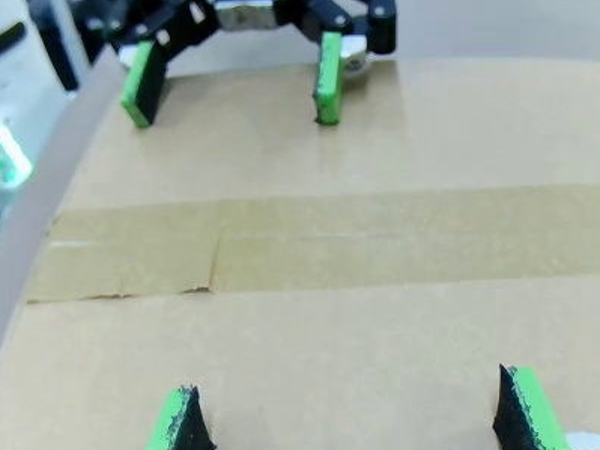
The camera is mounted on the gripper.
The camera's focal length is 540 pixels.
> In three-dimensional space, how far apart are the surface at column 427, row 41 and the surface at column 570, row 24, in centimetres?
17.2 centimetres
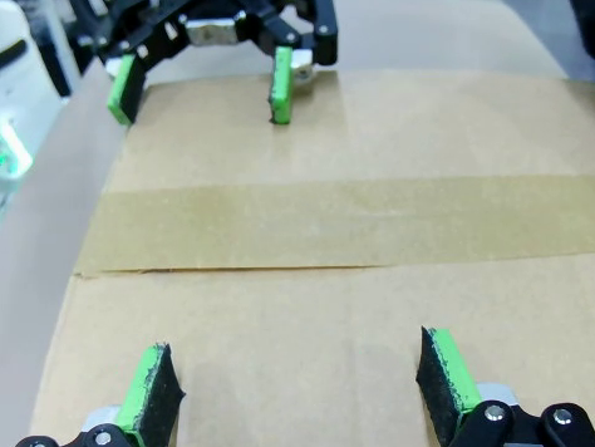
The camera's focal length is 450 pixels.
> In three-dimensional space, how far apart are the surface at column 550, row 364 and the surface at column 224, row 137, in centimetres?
19.0 centimetres
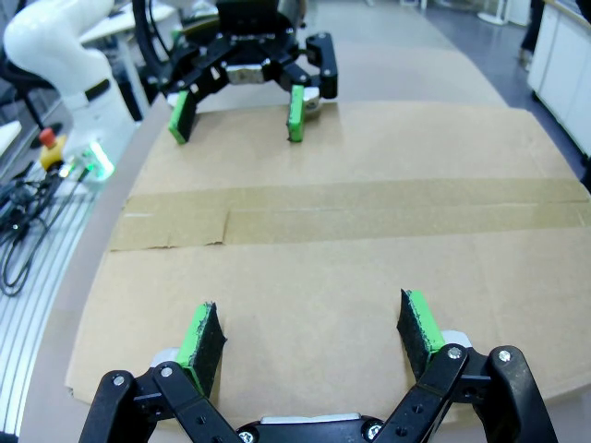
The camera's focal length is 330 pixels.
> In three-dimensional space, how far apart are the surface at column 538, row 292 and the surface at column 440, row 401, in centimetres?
12.8 centimetres
